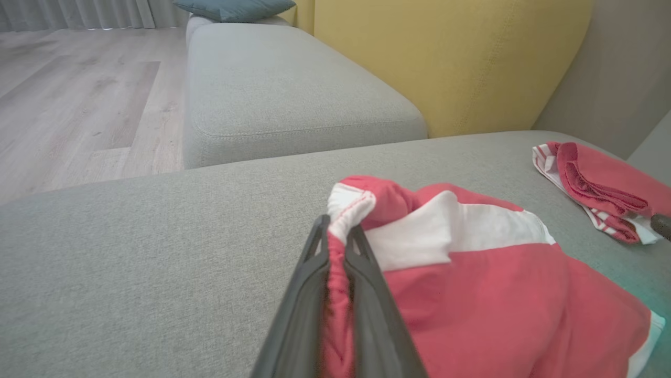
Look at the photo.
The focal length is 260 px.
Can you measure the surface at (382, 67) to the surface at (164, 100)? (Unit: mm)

1151 mm

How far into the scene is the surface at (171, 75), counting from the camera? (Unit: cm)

158.3 cm

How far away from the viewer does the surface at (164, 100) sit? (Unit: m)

1.310 m

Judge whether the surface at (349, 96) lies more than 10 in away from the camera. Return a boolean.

true

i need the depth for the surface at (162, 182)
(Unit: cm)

30.7 cm

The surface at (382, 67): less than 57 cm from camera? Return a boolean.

false

